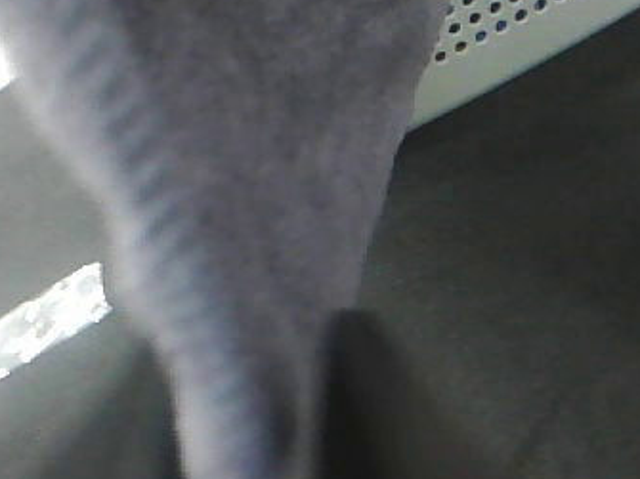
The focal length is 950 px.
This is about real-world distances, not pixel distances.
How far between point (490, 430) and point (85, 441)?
235 millimetres

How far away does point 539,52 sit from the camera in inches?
16.58

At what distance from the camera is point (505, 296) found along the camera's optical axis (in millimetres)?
340

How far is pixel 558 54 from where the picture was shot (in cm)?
41.4

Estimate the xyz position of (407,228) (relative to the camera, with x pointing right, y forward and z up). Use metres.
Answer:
(0.035, 0.383, 0.005)

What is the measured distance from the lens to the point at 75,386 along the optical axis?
412 mm

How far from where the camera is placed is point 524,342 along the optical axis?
1.062 ft

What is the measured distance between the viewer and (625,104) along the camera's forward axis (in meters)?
0.379

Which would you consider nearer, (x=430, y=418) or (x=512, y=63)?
(x=430, y=418)

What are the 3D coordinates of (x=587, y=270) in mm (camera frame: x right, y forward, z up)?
(90, 334, -10)

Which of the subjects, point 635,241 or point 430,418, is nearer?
point 430,418

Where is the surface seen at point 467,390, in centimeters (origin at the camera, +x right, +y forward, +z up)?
(4.7, 32.0, -4.8)

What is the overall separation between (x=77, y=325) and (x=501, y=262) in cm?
20.0

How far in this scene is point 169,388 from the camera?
0.092 metres

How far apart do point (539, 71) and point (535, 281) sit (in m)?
0.115

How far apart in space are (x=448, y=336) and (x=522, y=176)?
7.8cm

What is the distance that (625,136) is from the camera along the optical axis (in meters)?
0.368

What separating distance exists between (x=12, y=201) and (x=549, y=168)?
0.317m

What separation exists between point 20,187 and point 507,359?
0.336 m

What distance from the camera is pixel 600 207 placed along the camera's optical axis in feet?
1.149
